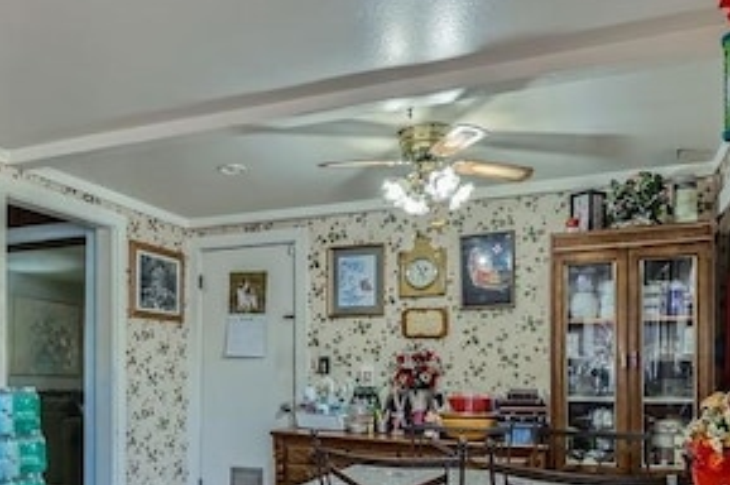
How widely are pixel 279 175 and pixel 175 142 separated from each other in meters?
0.90

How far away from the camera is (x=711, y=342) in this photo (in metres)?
3.59

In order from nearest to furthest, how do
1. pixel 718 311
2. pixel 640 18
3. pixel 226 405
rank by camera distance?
pixel 640 18
pixel 718 311
pixel 226 405

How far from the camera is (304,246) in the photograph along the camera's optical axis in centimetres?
512

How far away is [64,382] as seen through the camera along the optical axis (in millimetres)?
5571

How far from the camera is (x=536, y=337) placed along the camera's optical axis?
446 centimetres

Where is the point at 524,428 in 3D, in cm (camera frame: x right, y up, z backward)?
(82, -100, -361)

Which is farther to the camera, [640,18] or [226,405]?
[226,405]

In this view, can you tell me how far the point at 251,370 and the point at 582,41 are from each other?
332 cm

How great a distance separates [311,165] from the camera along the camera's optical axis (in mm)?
4072

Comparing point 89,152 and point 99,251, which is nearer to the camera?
point 89,152

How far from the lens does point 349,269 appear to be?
499 centimetres

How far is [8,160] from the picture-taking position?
374 centimetres

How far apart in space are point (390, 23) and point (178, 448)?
12.0ft

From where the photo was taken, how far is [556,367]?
3.93 m

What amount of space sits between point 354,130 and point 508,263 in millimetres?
1636

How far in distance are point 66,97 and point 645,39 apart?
2.32 meters

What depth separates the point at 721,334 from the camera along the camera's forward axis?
348cm

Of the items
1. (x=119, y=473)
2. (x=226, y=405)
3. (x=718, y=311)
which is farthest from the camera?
(x=226, y=405)

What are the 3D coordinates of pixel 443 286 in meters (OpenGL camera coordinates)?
(0.50, -0.33, -4.74)

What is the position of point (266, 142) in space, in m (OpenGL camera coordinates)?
(-0.53, 0.49, -3.68)

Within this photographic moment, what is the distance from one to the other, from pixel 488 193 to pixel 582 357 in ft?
4.16
